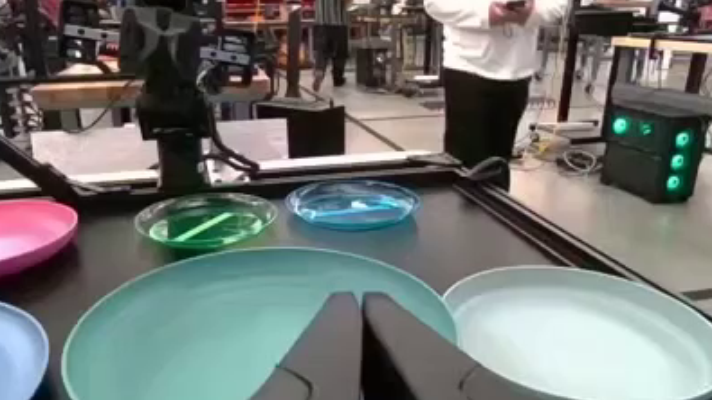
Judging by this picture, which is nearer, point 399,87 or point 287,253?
point 287,253

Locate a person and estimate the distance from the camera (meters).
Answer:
(498, 15), 2.064 meters

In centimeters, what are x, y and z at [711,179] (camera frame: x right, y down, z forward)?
(216.8, -12.0, 376.2)

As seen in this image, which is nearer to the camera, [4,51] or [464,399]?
[464,399]

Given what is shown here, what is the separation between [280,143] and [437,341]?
2.023 m

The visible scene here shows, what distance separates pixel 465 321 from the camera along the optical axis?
45.9 centimetres

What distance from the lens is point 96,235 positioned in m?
0.630

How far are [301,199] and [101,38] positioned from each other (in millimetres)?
286

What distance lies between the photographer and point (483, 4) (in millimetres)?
2111

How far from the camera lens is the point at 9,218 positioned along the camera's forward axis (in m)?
0.631

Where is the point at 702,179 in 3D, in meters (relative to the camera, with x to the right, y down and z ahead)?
(2.116, -0.121, 3.764)

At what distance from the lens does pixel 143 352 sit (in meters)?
0.390

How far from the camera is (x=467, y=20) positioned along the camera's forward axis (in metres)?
2.146

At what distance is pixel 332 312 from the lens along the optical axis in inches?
3.60

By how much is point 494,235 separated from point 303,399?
59.7cm

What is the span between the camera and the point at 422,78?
5005 millimetres

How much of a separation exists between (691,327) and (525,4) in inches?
71.46

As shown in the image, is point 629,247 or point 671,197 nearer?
point 629,247
